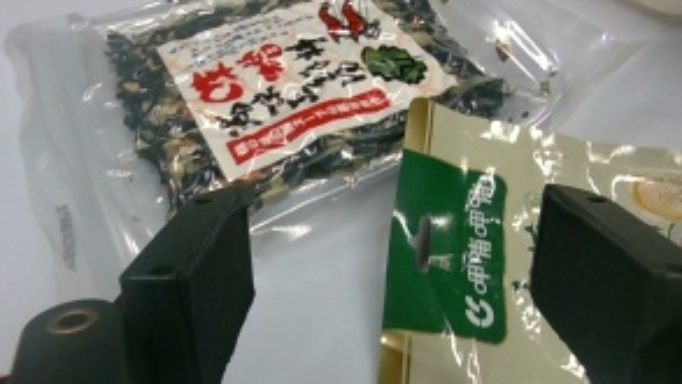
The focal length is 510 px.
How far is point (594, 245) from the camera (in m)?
0.088
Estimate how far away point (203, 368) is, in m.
0.081
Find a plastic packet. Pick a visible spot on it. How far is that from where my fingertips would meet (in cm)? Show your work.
Where the fingertips would meet: pixel (382, 222), depth ≈ 10.8 cm
Plastic packet: pixel (245, 82), depth ≈ 24.1 cm
Ahead = object depth - fingertip depth = 24.1 - 10.8 = 13.3 cm
Right of the fingertips ≈ -6.0 cm
Down from the fingertips ≈ -7.3 cm
Distance = sqrt(ahead^2 + right^2 + down^2) = sqrt(13.3^2 + (-6.0)^2 + (-7.3)^2) = 16.3 cm
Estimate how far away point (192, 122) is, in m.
0.229
